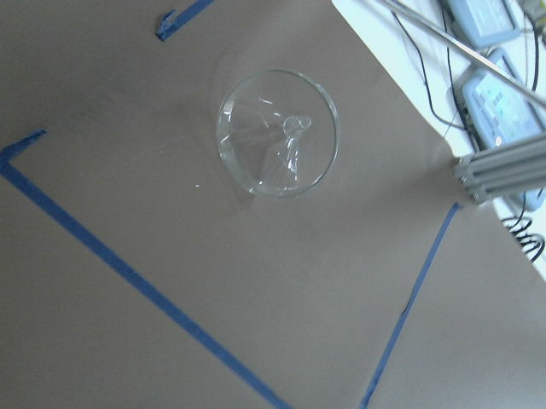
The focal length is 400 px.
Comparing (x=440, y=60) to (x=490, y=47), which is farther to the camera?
(x=490, y=47)

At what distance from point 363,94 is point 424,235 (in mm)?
194

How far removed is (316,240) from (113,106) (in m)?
0.233

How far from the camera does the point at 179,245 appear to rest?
1.127ft

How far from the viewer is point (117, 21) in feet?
1.160

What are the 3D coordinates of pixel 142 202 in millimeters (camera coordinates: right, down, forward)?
(-111, -3, 335)

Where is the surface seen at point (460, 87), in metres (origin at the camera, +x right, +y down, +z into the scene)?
(0.370, -0.236, 0.782)

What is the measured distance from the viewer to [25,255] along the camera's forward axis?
0.285 m

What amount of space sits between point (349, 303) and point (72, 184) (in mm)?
291

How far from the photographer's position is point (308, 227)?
1.362ft

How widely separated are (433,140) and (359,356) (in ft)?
1.014

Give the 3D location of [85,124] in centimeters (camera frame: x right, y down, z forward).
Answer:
(-15.3, -6.7, 32.4)

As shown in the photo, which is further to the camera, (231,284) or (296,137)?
(296,137)

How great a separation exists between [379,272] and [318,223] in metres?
0.097

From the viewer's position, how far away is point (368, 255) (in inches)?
17.68

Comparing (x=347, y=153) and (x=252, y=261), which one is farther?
(x=347, y=153)

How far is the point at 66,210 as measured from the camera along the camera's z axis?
0.305 metres

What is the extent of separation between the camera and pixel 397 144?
0.507 m

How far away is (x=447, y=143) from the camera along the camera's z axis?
559 mm

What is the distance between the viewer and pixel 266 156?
1.329 feet

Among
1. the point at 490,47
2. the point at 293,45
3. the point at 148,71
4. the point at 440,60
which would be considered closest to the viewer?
the point at 148,71

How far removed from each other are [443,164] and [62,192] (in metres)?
0.466

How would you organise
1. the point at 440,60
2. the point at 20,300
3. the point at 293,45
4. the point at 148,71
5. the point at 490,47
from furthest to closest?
the point at 490,47 → the point at 440,60 → the point at 293,45 → the point at 148,71 → the point at 20,300
